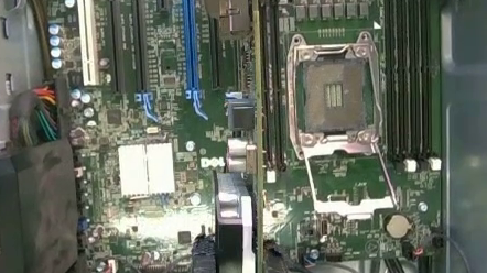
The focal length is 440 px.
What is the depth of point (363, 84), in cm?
35.8
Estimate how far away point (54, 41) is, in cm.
34.7
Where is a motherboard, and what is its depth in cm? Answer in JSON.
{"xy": [164, 94], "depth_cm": 35.8}
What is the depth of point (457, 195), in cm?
34.8
